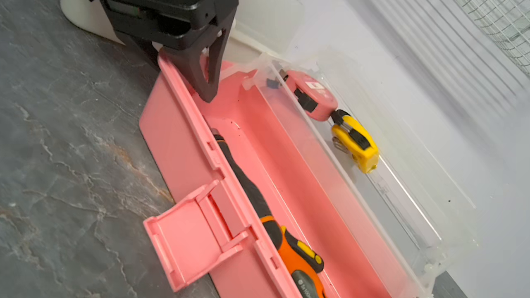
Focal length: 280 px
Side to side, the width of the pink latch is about 6.3cm.
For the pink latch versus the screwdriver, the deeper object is the screwdriver.
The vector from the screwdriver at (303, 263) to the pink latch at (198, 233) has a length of 10.2cm.
